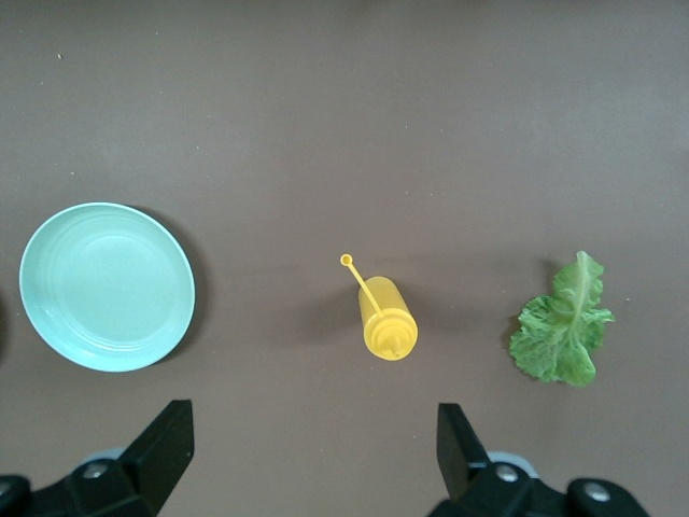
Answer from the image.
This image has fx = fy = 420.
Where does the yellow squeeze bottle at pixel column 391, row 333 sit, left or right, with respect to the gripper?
right

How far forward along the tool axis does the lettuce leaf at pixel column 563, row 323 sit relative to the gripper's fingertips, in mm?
321 millimetres

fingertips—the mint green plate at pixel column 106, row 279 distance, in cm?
43.0 centimetres

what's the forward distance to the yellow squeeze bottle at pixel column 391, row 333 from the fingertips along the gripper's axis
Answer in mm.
187 millimetres

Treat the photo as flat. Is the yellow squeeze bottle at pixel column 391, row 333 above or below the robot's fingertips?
above

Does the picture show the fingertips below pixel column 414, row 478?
no

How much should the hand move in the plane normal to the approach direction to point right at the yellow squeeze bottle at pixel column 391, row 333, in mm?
right: 50 millimetres / down: 24 millimetres

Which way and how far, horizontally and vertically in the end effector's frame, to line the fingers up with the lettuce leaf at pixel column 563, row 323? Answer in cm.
right: 27.0 centimetres / down: 5.3 centimetres

